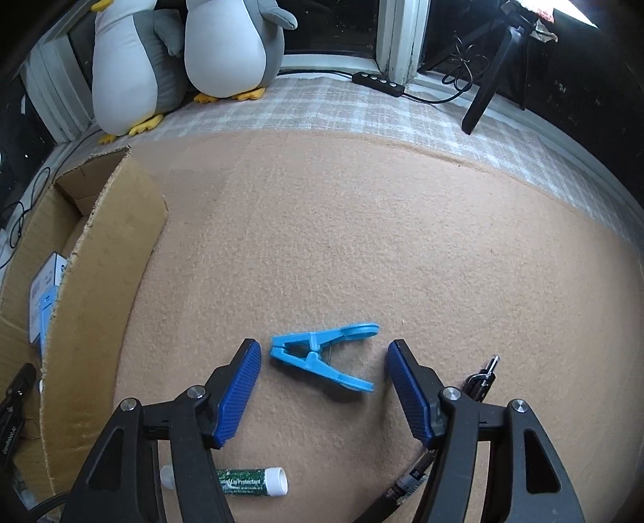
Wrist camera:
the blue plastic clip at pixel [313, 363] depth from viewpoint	10.9 cm
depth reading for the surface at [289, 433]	10.6 cm
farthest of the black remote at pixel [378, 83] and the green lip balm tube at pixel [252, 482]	The black remote
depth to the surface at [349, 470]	9.7 cm
